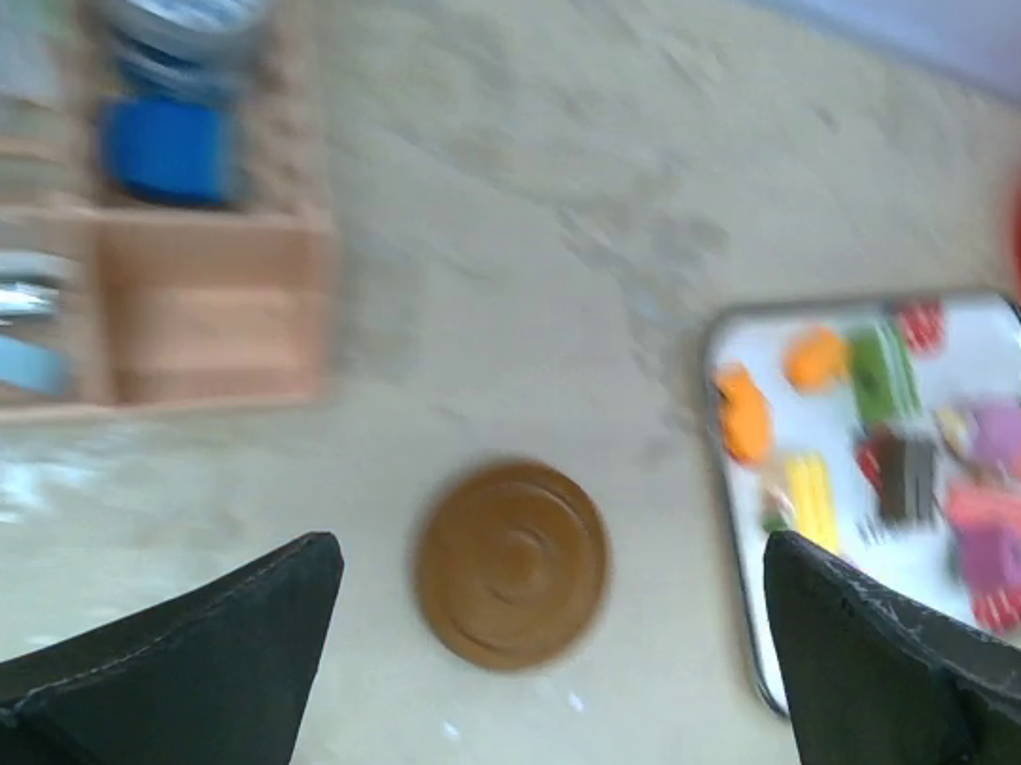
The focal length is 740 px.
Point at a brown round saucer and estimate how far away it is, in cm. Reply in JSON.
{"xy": [515, 550], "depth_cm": 39.3}
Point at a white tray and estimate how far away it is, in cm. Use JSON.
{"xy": [986, 359], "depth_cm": 60.8}
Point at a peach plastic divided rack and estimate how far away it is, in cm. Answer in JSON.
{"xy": [191, 308], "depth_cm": 33.6}
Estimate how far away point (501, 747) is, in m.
0.382
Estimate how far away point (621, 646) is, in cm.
42.0
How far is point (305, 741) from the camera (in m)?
0.339
